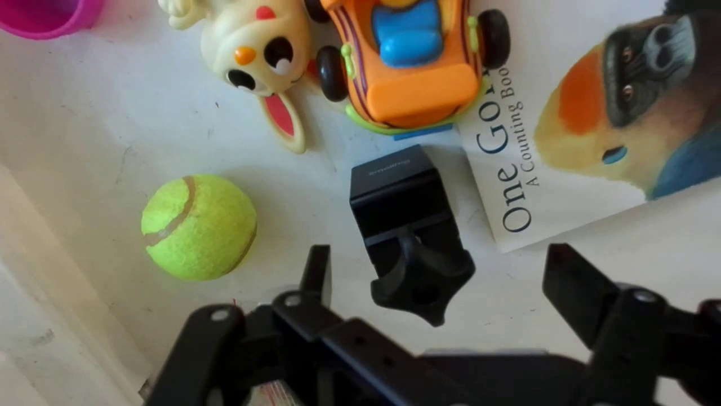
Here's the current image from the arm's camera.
Measure the book at (562, 186) to the black clamp at (403, 186), straight line. Answer: 11.9 cm
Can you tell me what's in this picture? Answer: A robot's black gripper is over a pale surface holding a tennis ball, a bunny toy, a toy car, a book, part of a pink-purple object and a black object with a knob-like end.
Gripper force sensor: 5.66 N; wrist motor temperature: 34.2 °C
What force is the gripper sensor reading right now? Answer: The gripper force sensor reads 5.66 N.
Tell me the distance from the viewpoint to point (35, 335). Answer: 21.9 cm
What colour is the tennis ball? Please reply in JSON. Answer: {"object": "tennis ball", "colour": "yellow-green"}
From where the camera is, is the tennis ball at (200, 225) the more distant one compared to the orange toy car at (424, 89)? (Y/N) Answer: Y
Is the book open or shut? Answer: The book is shut, with its cover facing up.
Distance, the bunny toy at (253, 51) to point (573, 145)? Answer: 18.8 cm
